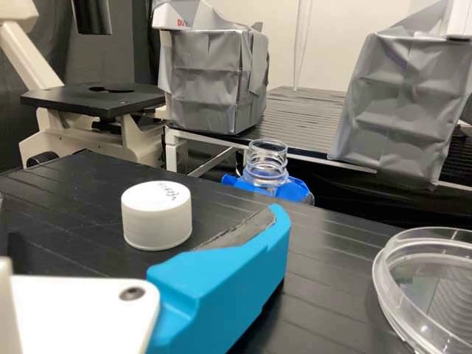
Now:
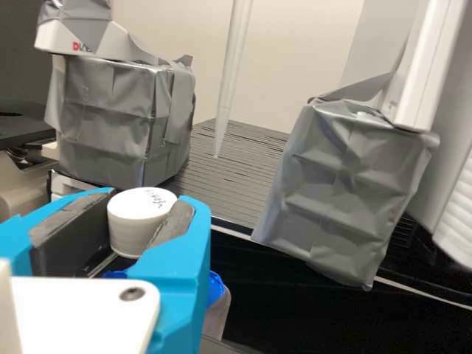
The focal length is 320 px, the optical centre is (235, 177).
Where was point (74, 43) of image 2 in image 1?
[178, 20]
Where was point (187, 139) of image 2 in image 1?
[264, 94]
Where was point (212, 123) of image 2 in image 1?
[281, 90]
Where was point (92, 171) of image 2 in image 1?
[196, 121]
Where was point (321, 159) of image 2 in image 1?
[385, 77]
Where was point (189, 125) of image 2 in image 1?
[265, 80]
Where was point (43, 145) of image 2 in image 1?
[156, 109]
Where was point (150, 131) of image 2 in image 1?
[238, 82]
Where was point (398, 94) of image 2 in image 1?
[449, 12]
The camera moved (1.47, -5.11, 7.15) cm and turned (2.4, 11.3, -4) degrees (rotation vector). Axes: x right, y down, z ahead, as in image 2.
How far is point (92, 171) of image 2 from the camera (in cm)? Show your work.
Match in image 1: (196, 121)
Lens distortion: small
Corrected for the turn = (196, 121) rotated by (-2.4, -11.3, 4) degrees = (134, 128)
Shift in y = 128 - 171 = -43 px
Pixels from centre = 128 - 177 = -49 px
Depth = (focal length * move down - pixels from centre * move ahead) / shift = (320 * (-5.11) - (-49) * 7.15) / (-43) = (-1635.2 - (-350.35)) / (-43) = -1284.85 / (-43) = 29.9 cm
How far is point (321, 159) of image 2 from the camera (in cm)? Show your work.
Match in image 1: (385, 77)
Lens distortion: small
Corrected for the turn = (385, 77) rotated by (-2.4, -11.3, 4) degrees = (318, 106)
Shift in y = 106 - 159 = -53 px
Pixels from centre = 106 - 177 = -71 px
Depth = (focal length * move down - pixels from centre * move ahead) / shift = (320 * (-5.11) - (-71) * 7.15) / (-53) = (-1635.2 - (-507.65)) / (-53) = -1127.55 / (-53) = 21.3 cm
